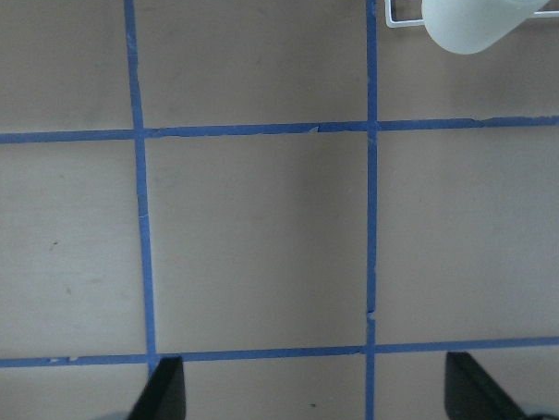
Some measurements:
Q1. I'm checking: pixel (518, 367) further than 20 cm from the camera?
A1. yes

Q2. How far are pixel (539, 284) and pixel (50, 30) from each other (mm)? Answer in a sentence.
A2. The vector from pixel (539, 284) to pixel (50, 30) has a length of 572 mm.

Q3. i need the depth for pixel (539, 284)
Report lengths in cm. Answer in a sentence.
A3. The range from the camera to pixel (539, 284) is 46.7 cm.

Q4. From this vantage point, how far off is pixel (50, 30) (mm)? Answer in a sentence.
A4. Pixel (50, 30) sits 421 mm from the camera.

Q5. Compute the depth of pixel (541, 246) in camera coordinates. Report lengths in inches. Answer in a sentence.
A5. From where the picture was taken, pixel (541, 246) is about 18.2 in away.

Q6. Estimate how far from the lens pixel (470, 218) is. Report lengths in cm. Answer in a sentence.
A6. Seen from the camera, pixel (470, 218) lies at a depth of 45.6 cm.

